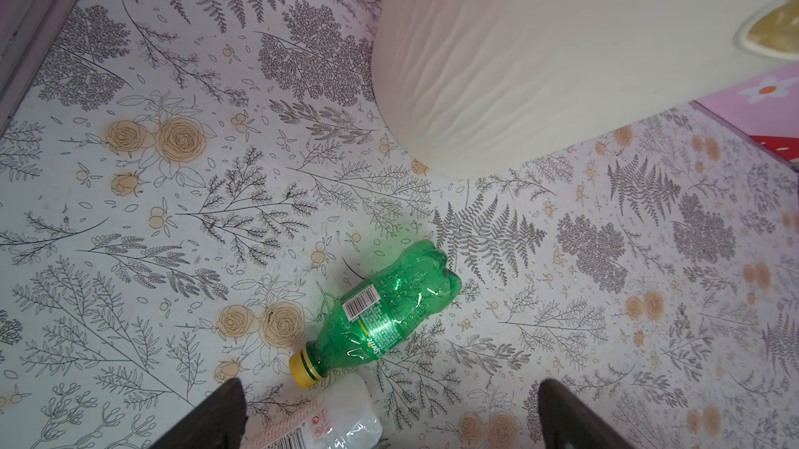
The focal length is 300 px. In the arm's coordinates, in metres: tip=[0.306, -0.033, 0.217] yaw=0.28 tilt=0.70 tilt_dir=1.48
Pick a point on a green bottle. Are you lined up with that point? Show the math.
Green bottle: pixel (378, 313)
Going straight down, the gripper lands at: (331, 325)
Offset right in the image: about 0.035 m
Offset up in the image: about 0.009 m
Image right, in the arm's axes = (cos(yaw), sin(yaw)) = (cos(0.28), sin(0.28)) = (0.961, 0.276)
Image up, in the arm's axes = (-sin(yaw), cos(yaw)) = (-0.276, 0.961)
Move = offset right * image right + offset up * image up = 0.035 * (0.961, 0.276) + 0.009 * (-0.276, 0.961) = (0.031, 0.018) m
Target = tip + move = (0.306, -0.033) + (0.031, 0.018) = (0.337, -0.015) m
Distance to move = sqrt(0.031^2 + 0.018^2) = 0.036 m
Lined up (within 0.02 m)? 0.036 >= 0.02, so no
